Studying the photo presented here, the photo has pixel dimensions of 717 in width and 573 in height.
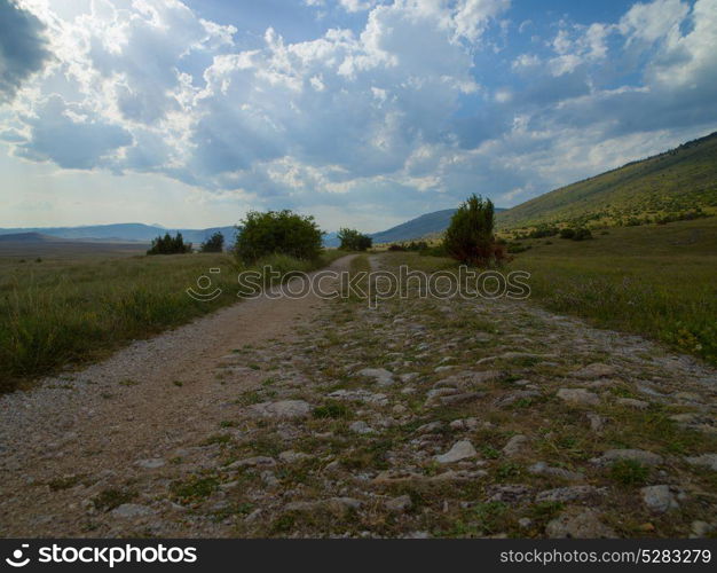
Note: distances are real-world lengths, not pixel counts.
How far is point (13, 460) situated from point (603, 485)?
17.0 feet

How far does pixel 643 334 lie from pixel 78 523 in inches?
349

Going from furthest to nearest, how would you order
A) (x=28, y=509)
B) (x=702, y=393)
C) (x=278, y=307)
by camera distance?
(x=278, y=307), (x=702, y=393), (x=28, y=509)

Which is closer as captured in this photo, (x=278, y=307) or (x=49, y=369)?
(x=49, y=369)

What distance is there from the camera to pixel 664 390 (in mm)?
4344

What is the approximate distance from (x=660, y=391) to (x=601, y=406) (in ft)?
3.67

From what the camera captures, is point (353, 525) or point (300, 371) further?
point (300, 371)

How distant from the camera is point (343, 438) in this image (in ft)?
12.6

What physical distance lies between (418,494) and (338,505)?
591 mm

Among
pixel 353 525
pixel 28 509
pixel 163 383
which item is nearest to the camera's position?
pixel 353 525

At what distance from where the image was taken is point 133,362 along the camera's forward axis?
7.00 meters

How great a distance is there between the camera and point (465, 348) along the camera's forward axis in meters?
6.49

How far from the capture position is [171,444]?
3.96m

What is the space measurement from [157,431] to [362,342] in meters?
4.58

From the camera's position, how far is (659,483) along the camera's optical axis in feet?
8.34

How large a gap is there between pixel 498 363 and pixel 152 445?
4.44 metres

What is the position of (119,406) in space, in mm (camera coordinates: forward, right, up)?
(5094, -3242, -1625)

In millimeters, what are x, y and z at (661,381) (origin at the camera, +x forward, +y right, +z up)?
(4672, 3772, -1177)

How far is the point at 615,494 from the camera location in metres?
2.48

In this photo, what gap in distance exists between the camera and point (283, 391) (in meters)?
5.44

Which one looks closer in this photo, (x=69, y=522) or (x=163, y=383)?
(x=69, y=522)

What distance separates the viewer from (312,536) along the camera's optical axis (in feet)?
7.94

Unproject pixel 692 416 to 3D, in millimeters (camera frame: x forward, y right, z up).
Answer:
(3518, 3130, -1219)
